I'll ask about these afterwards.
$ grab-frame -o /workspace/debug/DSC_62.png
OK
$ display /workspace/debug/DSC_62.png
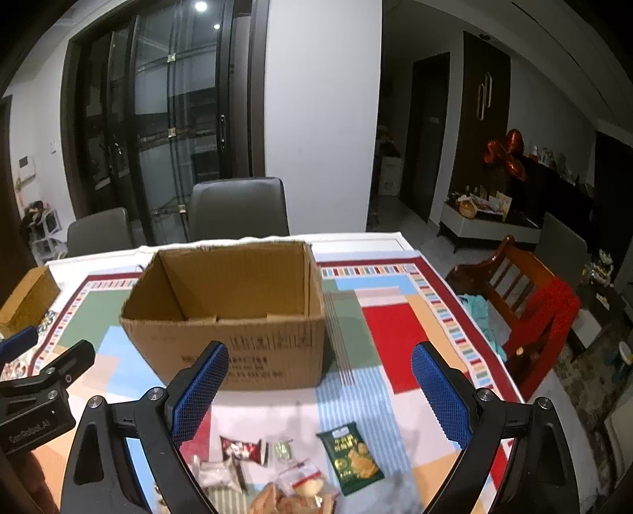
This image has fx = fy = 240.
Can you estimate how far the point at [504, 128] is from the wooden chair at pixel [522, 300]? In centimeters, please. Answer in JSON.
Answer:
{"answer_cm": 230.7}
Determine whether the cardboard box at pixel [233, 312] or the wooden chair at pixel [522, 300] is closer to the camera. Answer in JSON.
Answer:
{"answer": "cardboard box"}
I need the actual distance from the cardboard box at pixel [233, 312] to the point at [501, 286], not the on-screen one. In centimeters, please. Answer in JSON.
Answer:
{"answer_cm": 214.5}
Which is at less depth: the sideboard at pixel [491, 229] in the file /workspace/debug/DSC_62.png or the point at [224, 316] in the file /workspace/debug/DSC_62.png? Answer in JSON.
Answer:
{"answer": "point at [224, 316] in the file /workspace/debug/DSC_62.png"}
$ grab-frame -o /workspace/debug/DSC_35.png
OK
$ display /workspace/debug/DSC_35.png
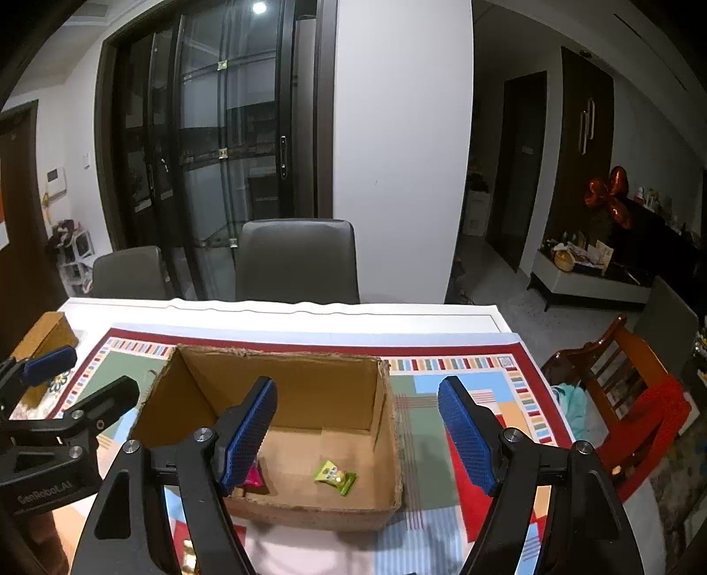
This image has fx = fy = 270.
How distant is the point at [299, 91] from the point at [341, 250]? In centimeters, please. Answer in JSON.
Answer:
{"answer_cm": 86.7}
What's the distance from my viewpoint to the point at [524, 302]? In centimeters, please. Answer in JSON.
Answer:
{"answer_cm": 196.7}
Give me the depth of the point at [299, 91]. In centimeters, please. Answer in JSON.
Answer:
{"answer_cm": 95.0}
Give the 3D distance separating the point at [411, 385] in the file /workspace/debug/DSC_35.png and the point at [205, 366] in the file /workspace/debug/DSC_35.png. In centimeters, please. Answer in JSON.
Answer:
{"answer_cm": 30.4}
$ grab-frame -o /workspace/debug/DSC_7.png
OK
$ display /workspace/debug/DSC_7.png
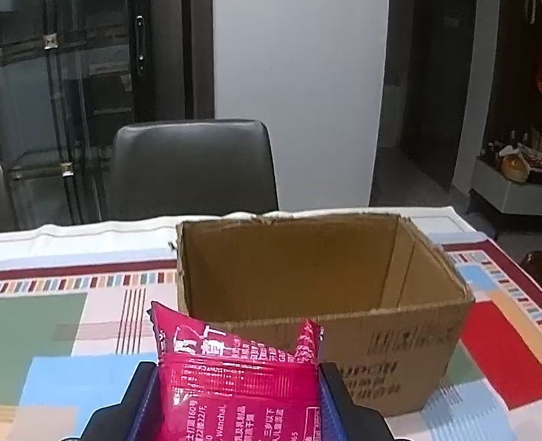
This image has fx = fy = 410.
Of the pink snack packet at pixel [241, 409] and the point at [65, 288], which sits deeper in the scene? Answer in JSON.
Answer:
{"answer": "point at [65, 288]"}
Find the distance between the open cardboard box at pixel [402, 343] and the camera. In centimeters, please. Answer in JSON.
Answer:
{"answer_cm": 29.8}
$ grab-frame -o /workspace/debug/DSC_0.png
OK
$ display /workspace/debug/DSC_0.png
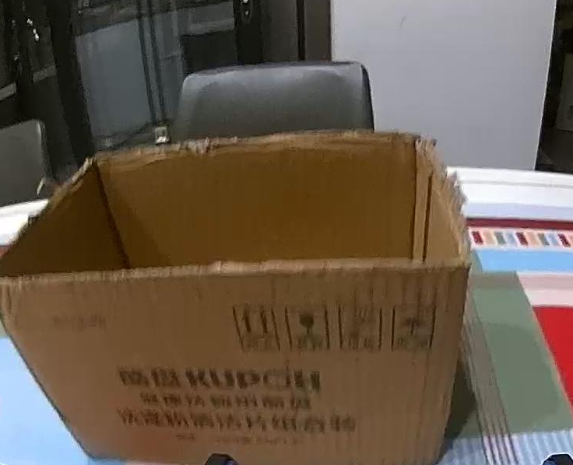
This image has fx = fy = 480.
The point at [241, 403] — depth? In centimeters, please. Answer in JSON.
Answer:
{"answer_cm": 22.4}
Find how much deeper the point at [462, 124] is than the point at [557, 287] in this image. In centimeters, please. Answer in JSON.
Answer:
{"answer_cm": 88.8}
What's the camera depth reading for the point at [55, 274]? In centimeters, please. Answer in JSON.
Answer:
{"answer_cm": 27.4}
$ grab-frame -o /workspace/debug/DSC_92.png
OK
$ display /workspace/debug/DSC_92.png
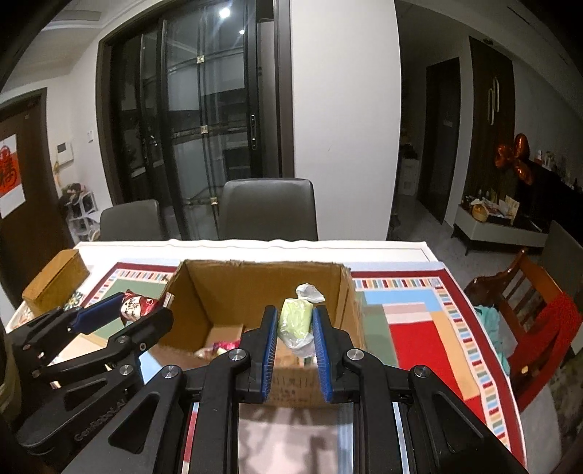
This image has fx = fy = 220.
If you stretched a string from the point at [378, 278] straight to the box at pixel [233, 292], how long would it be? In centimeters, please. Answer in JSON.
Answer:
{"answer_cm": 32.8}
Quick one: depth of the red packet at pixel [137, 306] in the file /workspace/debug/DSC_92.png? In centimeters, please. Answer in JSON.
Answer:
{"answer_cm": 12.7}
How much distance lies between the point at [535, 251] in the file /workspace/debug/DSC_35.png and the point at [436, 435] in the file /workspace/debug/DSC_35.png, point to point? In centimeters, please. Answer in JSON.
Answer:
{"answer_cm": 235.3}
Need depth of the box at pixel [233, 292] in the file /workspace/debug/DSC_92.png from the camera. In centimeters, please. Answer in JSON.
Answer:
{"answer_cm": 32.4}
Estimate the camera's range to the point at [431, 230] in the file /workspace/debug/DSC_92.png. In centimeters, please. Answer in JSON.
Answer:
{"answer_cm": 220.2}
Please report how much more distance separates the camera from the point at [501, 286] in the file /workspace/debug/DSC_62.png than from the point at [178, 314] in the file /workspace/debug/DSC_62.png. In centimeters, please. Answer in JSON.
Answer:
{"answer_cm": 132.0}
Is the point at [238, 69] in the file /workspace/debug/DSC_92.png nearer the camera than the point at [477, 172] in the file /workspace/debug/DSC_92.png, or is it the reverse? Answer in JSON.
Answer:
{"answer": "point at [238, 69] in the file /workspace/debug/DSC_92.png"}
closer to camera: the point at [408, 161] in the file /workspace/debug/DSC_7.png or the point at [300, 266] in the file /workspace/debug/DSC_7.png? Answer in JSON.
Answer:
{"answer": "point at [300, 266] in the file /workspace/debug/DSC_7.png"}
